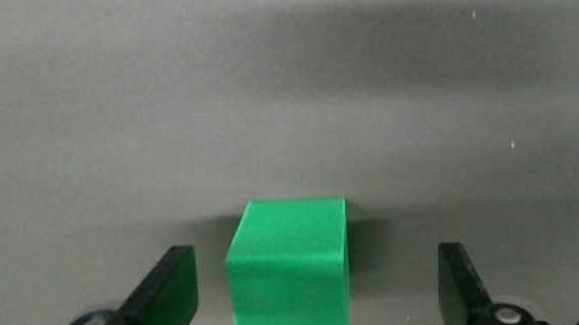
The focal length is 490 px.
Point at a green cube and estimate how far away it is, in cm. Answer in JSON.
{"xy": [288, 253], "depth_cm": 13.7}
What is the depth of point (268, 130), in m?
0.155
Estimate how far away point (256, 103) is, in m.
0.153
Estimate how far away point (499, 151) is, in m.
0.157
